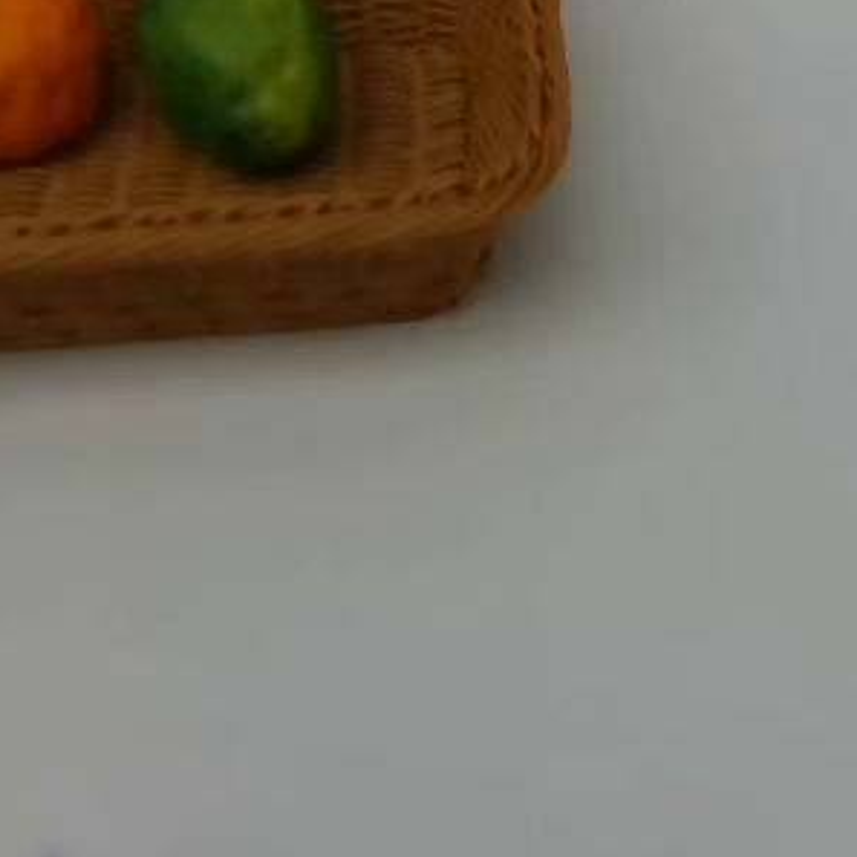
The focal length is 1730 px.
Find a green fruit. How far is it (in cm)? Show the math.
Location: (238, 47)
Edge pixels: (157, 97), (325, 13)
Apparent size = √((325 - 157)² + (97 - 13)²) = 188 px
True size ≈ 6.2 cm
Depth = focal length · true size / apparent size = 1730 · 6.2 / 188 = 57.1 cm
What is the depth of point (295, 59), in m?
0.561
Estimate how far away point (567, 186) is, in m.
0.580
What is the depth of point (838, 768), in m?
0.414
